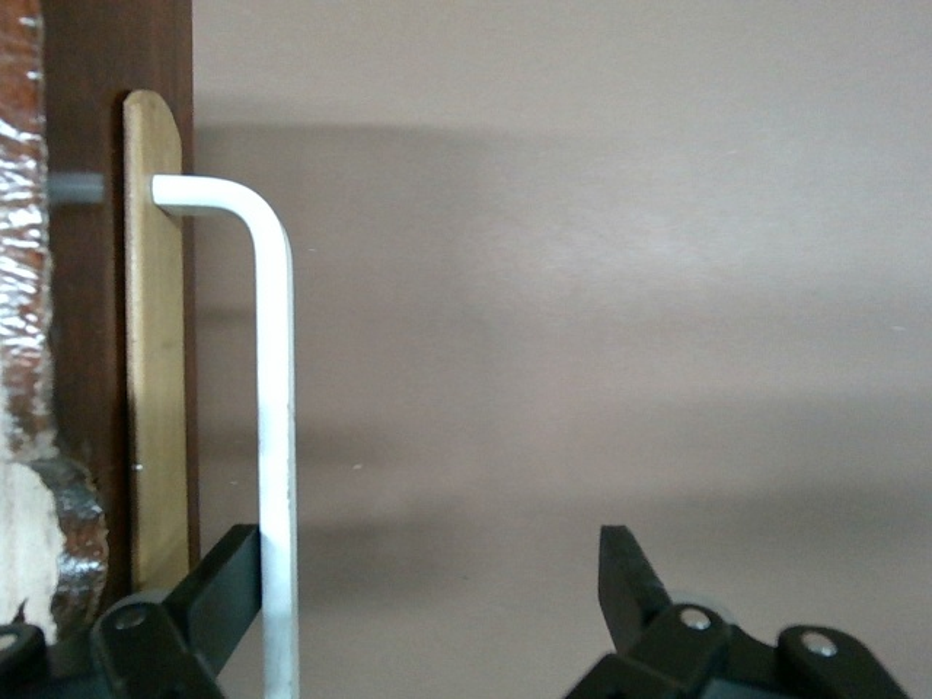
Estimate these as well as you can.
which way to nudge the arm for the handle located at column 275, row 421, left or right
left

